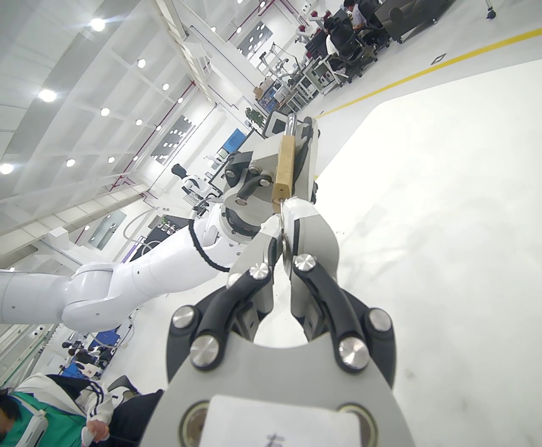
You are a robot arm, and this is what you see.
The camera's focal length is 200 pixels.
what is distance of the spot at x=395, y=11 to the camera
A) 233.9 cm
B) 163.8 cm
A)
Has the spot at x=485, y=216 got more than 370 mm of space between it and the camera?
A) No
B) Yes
A)
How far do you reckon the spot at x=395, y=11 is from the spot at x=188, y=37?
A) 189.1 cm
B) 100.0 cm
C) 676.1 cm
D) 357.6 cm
D)
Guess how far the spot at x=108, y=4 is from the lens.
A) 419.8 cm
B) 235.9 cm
B)
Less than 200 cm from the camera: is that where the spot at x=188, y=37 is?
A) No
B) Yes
A)
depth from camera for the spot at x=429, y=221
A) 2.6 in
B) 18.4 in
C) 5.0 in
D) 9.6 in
D)
